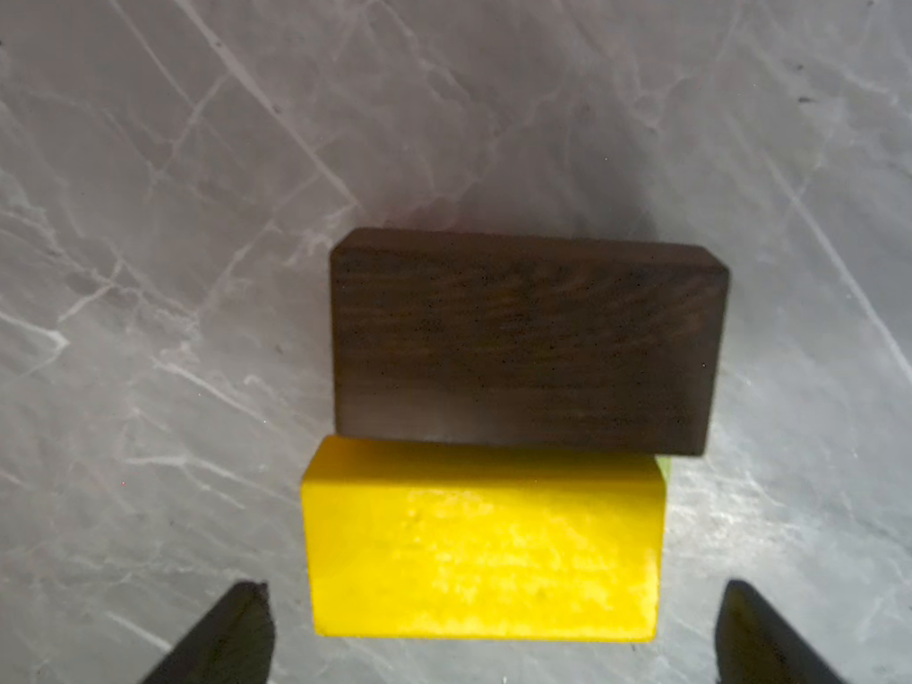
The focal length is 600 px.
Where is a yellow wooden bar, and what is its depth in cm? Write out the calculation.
Pixel: (483, 552)
Edges: (305, 534), (662, 557)
Apparent size = √((662 − 305)² + (557 − 534)²) = 358 px
True size ≈ 6.0 cm
Depth = focal length × true size ÷ apparent size = 600 × 6.0 ÷ 358 = 10.1 cm
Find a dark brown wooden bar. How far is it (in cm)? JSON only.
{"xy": [525, 342], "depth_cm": 9.2}
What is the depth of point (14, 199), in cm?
12.0
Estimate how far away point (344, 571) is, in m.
0.10
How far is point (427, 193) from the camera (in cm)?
11.7
